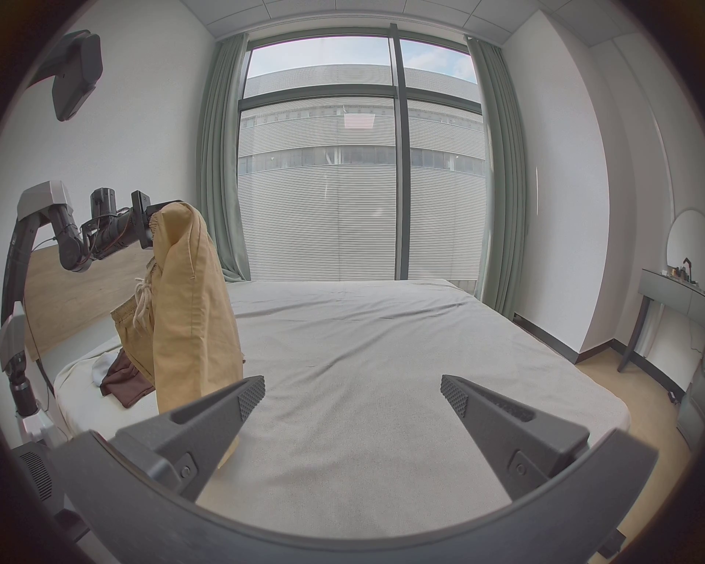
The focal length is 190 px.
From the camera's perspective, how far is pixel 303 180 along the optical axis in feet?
4.68

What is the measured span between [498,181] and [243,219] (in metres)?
2.17

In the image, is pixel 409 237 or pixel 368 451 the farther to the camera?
pixel 409 237

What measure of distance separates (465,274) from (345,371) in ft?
4.75

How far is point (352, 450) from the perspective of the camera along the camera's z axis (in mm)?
285

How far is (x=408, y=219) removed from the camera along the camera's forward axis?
54.75 inches

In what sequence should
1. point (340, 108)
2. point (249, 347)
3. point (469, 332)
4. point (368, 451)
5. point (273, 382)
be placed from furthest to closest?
point (340, 108) → point (469, 332) → point (249, 347) → point (273, 382) → point (368, 451)

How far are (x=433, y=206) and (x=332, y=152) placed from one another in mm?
933

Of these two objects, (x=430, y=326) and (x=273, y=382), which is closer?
(x=273, y=382)

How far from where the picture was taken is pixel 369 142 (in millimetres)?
1356

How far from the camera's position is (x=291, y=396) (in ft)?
1.37

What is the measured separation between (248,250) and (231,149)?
87.0cm

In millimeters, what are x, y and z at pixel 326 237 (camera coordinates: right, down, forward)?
(-215, -375, 1548)

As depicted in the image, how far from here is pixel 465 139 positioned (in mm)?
1238

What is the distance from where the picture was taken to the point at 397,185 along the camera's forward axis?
1420mm

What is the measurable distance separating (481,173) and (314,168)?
1.42 meters

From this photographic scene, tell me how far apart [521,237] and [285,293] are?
194.4 cm

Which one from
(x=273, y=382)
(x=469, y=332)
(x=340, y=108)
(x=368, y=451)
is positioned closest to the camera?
(x=368, y=451)

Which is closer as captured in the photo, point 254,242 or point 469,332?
point 469,332

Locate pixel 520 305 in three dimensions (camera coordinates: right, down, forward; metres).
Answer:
(1.525, 0.212, 1.364)

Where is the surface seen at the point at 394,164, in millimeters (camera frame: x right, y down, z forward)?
(355, -977, 1405)

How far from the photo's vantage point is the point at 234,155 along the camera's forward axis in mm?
1201

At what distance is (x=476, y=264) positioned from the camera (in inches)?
58.31
